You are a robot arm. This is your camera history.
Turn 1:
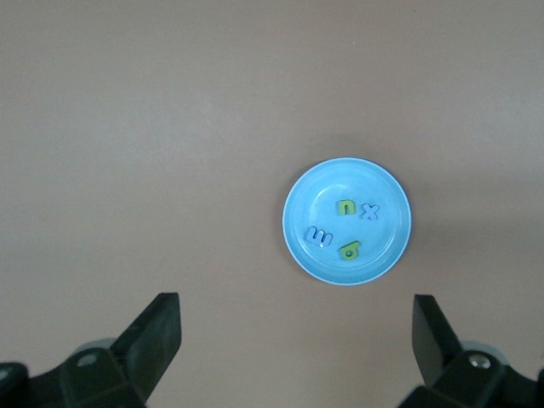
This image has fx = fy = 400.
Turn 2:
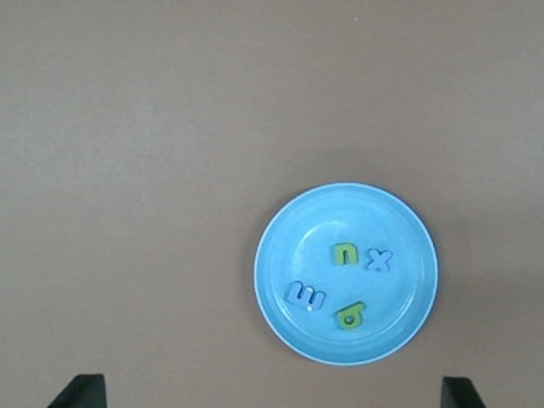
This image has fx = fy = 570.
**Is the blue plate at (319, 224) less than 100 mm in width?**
No

